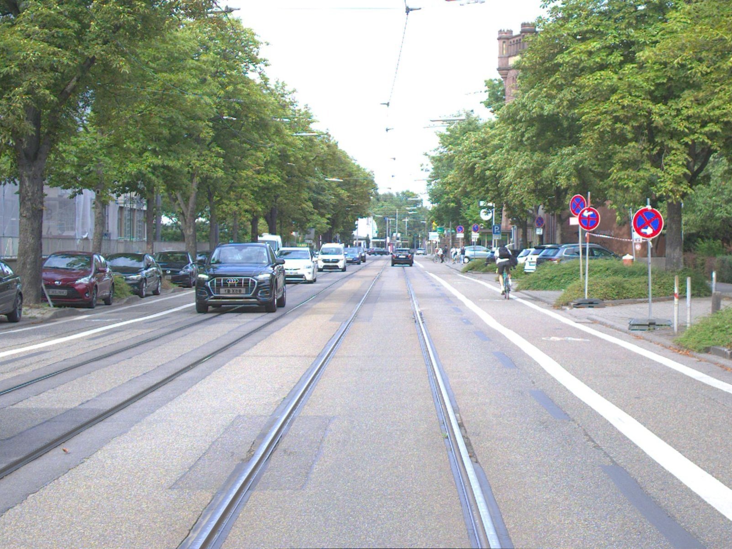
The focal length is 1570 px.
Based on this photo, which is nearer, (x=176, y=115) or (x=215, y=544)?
(x=215, y=544)

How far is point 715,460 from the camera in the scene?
1145 cm

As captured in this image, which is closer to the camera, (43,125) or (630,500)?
(630,500)

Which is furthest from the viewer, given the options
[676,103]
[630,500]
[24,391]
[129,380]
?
[676,103]

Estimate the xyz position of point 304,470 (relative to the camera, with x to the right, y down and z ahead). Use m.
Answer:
(-0.42, 1.33, 10.69)

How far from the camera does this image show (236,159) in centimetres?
6482

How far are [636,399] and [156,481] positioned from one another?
733 centimetres

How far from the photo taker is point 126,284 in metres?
44.2

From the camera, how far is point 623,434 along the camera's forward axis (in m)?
12.9

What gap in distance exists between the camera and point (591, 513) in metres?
8.93

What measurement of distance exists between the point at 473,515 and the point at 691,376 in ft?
36.6

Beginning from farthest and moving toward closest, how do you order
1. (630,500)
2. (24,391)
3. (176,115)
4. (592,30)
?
1. (176,115)
2. (592,30)
3. (24,391)
4. (630,500)

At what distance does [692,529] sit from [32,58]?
27.3 meters

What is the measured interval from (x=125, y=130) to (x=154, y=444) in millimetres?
37033

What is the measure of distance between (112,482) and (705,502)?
371 cm

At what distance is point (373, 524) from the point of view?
8666 millimetres

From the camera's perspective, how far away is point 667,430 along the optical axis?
1330 cm

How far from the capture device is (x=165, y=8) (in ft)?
129

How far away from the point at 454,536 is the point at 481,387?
870 cm

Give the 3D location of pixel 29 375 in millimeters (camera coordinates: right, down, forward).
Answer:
(-3930, 1170, 18416)

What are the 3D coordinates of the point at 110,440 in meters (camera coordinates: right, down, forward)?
(-1.97, 1.28, 12.15)

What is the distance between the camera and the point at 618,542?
803 centimetres

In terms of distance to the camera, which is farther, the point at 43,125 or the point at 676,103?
the point at 676,103
